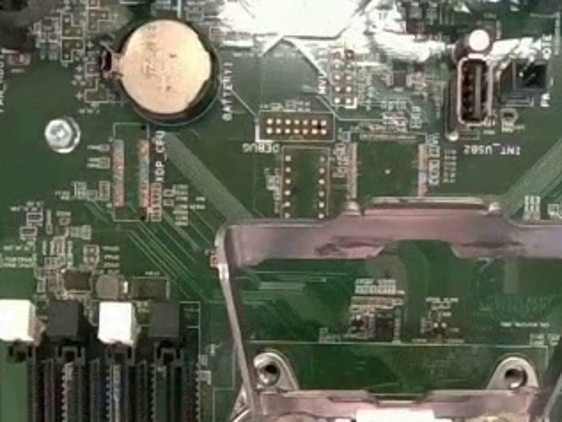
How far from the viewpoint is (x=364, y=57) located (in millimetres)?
162

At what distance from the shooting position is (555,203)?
15.6 cm

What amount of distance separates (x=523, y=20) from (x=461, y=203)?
4.3cm

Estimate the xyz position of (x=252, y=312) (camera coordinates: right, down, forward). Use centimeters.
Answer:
(-0.6, 2.3, 16.0)

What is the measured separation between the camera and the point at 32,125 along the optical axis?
0.167 metres

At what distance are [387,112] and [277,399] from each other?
0.069m

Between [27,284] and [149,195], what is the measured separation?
3.4 cm

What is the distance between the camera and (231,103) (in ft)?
0.537

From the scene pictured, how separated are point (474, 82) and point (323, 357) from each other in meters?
0.068

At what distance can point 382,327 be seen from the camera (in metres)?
0.157

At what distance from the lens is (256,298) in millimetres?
160

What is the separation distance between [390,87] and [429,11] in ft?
0.063

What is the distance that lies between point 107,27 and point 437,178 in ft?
0.266

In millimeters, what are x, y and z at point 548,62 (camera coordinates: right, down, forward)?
(60, -33, 157)

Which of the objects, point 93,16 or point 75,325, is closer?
point 75,325

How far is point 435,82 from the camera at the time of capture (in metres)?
0.161

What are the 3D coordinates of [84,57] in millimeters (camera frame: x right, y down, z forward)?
(-43, -33, 167)

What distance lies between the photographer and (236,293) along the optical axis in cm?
15.8

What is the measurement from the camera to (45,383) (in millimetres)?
160
